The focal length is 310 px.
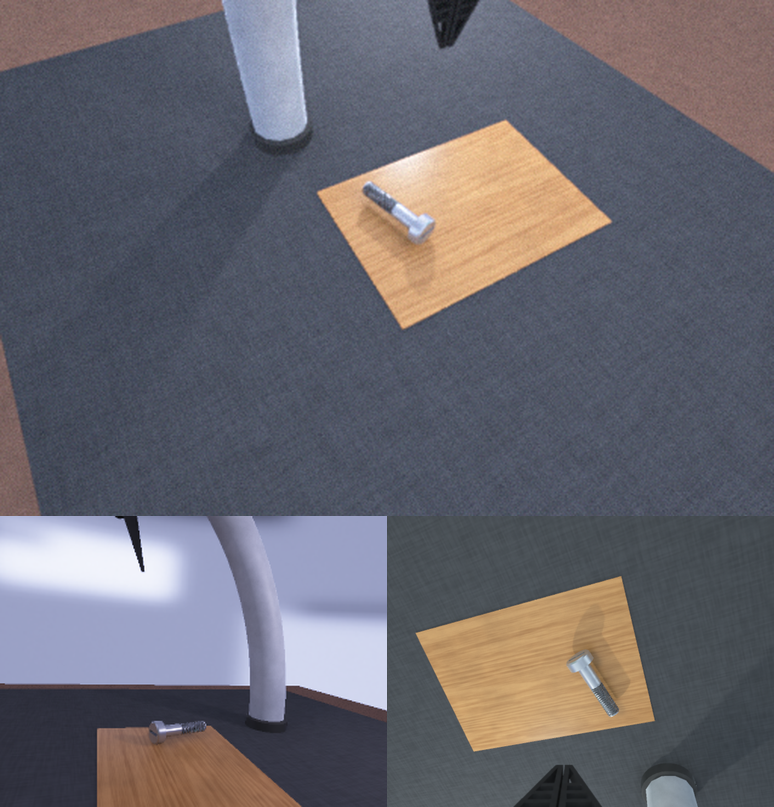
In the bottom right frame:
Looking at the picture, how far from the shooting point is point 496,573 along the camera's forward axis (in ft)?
1.384

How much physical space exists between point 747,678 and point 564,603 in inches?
10.96

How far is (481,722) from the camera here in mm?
521

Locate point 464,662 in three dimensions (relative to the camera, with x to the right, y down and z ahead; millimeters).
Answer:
(-182, 2, 480)

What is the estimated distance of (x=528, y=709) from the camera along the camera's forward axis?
1.634 feet

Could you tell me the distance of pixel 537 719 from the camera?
1.650 ft

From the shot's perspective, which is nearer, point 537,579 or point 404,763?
point 537,579

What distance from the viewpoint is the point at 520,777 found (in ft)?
1.834

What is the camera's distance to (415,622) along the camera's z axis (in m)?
0.466

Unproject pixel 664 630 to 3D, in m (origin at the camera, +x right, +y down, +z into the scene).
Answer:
(0.116, -0.042, 0.423)

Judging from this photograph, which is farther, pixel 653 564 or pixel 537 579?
pixel 537 579

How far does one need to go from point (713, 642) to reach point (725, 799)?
0.935ft

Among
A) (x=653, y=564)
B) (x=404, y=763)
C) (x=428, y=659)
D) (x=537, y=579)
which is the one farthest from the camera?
(x=404, y=763)

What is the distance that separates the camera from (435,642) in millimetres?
473

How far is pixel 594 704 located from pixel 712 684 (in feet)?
0.573

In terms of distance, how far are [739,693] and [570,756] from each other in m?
0.286

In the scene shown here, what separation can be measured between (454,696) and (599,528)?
344 millimetres

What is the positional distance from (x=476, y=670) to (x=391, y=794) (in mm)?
362

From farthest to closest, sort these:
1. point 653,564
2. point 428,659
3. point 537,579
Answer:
1. point 428,659
2. point 537,579
3. point 653,564

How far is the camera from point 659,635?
42.6cm

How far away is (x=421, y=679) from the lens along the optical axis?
1.655ft

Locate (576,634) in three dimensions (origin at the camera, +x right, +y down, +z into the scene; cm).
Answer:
(-0.5, -3.8, 43.9)
